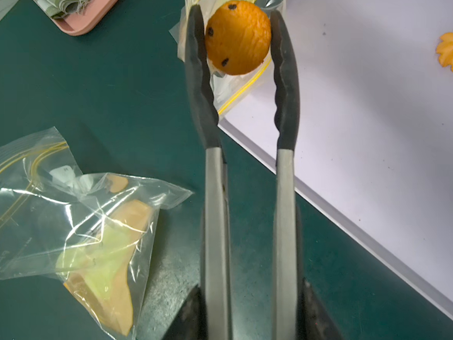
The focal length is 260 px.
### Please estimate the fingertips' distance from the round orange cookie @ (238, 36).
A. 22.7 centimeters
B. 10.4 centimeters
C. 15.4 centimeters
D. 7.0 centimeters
B

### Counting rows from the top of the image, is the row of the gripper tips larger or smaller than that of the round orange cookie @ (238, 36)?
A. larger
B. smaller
A

